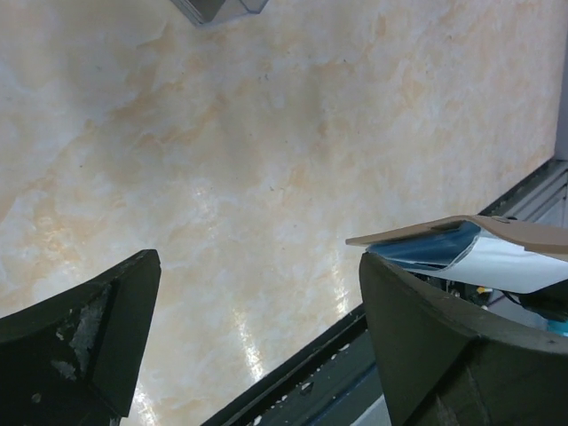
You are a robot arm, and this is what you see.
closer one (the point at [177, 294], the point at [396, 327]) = the point at [396, 327]
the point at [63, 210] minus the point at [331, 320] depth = -191 millimeters
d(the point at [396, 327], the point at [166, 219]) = 198 millimeters
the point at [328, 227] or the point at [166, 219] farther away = the point at [328, 227]
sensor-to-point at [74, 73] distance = 211 millimeters
